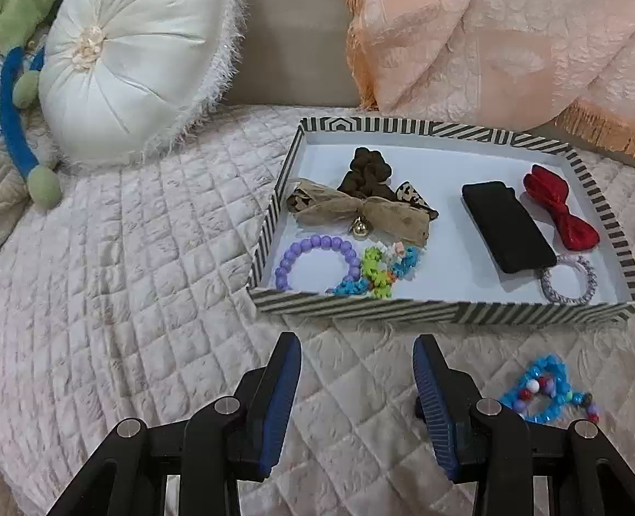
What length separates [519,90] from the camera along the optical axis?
332 mm

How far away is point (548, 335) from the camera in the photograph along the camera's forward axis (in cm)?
21.5

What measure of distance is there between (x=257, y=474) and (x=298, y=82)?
523 millimetres

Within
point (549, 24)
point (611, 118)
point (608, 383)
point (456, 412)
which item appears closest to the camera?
point (456, 412)

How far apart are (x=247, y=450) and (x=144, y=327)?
0.230m

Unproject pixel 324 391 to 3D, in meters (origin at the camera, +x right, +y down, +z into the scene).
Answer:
(0.003, 0.089, 0.213)

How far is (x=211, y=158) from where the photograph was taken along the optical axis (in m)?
0.398

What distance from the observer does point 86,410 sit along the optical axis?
0.210m

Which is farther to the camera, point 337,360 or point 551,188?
point 551,188

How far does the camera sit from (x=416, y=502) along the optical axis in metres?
0.158

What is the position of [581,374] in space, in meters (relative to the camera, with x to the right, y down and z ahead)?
(0.199, 0.090, 0.189)

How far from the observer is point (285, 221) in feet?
0.998

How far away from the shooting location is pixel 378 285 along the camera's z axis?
249mm

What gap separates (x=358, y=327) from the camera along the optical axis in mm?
241

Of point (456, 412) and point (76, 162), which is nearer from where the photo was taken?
point (456, 412)

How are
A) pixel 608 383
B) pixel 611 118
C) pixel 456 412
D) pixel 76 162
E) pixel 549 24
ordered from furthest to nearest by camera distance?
pixel 76 162
pixel 611 118
pixel 549 24
pixel 608 383
pixel 456 412

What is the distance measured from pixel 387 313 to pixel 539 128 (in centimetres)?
36.0

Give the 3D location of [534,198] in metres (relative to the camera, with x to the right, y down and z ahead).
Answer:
(0.213, -0.061, 0.281)

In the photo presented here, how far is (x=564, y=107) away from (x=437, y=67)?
177mm

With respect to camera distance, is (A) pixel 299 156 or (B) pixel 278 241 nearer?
(B) pixel 278 241

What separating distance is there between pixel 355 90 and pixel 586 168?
334 mm

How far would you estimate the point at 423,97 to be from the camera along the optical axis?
40.0cm

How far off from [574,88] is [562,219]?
198mm
